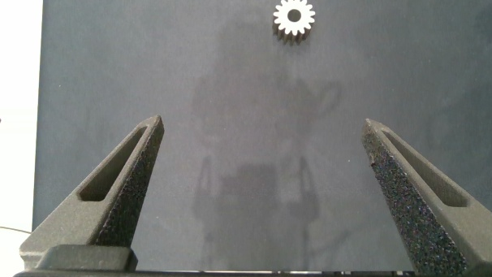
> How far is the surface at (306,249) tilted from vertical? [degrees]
90
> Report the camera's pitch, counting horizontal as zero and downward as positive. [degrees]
85
